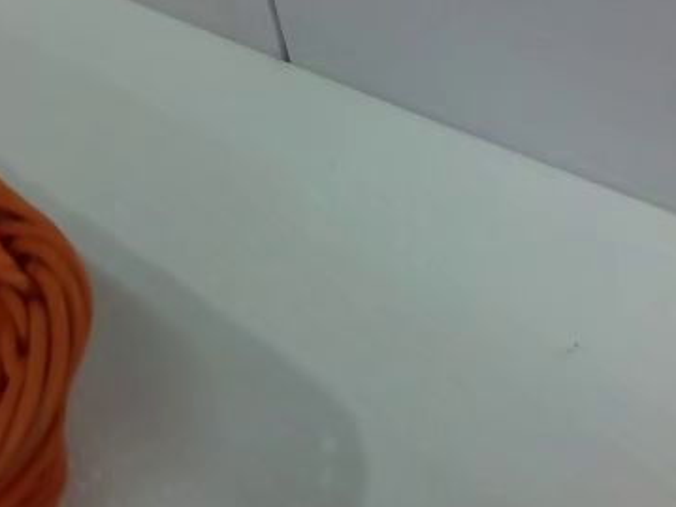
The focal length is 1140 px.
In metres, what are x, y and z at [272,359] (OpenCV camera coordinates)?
(-0.017, 0.027, 0.293)

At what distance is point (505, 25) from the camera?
11.78 inches

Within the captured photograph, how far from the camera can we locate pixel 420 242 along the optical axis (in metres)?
0.311

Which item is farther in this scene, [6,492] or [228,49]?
[228,49]

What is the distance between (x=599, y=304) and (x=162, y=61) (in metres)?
0.179

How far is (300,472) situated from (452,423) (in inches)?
1.48

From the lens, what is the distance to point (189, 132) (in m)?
0.360

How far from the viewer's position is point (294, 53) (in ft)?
1.215

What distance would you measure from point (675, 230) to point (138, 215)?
150mm

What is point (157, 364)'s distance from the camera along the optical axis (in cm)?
29.8

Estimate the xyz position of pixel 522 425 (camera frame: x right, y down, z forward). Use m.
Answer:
(0.042, 0.040, 0.267)

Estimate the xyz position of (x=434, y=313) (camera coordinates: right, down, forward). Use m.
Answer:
(0.024, 0.015, 0.294)

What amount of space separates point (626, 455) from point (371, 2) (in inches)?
5.75

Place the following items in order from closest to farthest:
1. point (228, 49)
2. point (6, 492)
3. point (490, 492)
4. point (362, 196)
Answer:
1. point (6, 492)
2. point (490, 492)
3. point (362, 196)
4. point (228, 49)

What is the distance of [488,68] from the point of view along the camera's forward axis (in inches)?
12.36

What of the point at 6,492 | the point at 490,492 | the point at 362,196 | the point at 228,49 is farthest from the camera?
the point at 228,49

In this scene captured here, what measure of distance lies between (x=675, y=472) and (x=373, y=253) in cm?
9.8

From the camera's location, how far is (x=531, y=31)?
29.4 cm

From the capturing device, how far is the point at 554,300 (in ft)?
0.953

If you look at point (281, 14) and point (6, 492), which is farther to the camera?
point (281, 14)

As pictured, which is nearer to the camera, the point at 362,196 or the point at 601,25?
the point at 601,25

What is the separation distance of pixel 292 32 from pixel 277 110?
0.025 m

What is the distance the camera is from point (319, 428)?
0.276m
